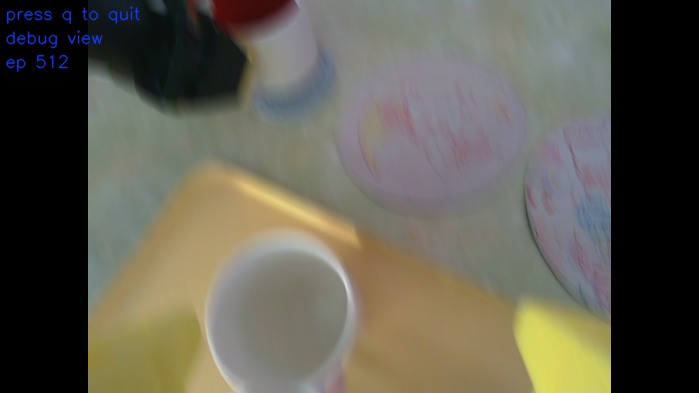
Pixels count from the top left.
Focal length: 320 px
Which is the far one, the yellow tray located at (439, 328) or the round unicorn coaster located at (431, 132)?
the round unicorn coaster

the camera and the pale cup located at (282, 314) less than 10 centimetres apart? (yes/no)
no

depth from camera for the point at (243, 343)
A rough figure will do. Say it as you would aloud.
eighteen centimetres

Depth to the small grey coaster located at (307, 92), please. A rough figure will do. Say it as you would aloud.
thirty-five centimetres

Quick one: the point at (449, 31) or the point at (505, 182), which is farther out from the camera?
the point at (449, 31)

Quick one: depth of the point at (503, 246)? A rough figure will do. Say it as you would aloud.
twenty-six centimetres

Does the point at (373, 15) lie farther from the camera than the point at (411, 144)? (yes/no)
yes

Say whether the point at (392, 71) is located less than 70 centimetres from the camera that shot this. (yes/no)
yes

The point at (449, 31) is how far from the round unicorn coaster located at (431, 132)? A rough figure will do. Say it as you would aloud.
fourteen centimetres

